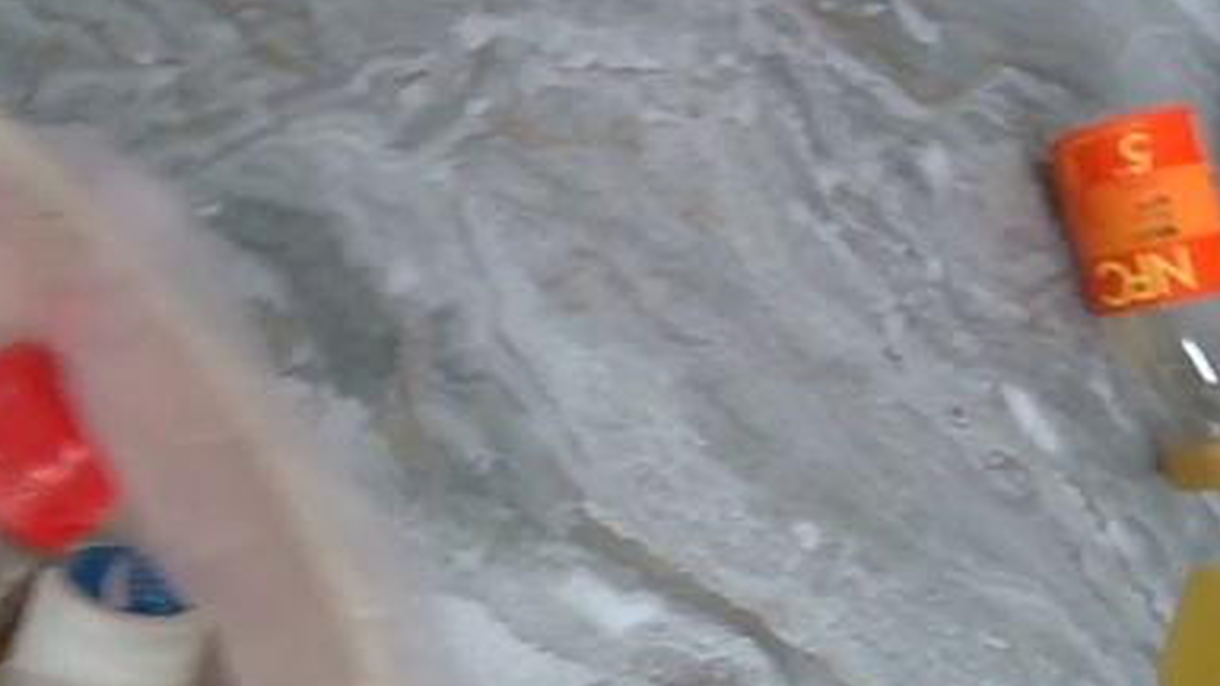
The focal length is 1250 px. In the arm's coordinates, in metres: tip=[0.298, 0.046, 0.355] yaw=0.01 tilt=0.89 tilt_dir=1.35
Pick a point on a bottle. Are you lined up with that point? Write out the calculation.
Bottle: at (1, 484)
Where the gripper would land if lowered straight down: (444, 657)
Offset right in the picture ~ -0.054 m
Offset up in the picture ~ 0.024 m
Picture right, in the arm's axes = (cos(yaw), sin(yaw)) = (cos(0.01), sin(0.01)) = (1.000, 0.010)
Picture up, in the arm's axes = (-sin(yaw), cos(yaw)) = (-0.010, 1.000)
Move = offset right * picture right + offset up * picture up = -0.054 * (1.000, 0.010) + 0.024 * (-0.010, 1.000) = (-0.054, 0.023) m
Target = tip + move = (0.298, 0.046) + (-0.054, 0.023) = (0.244, 0.069) m
Length of the move = sqrt((-0.054)**2 + 0.023**2) = 0.059 m
Lined up (within 0.02 m)? 0.059 >= 0.02, so no
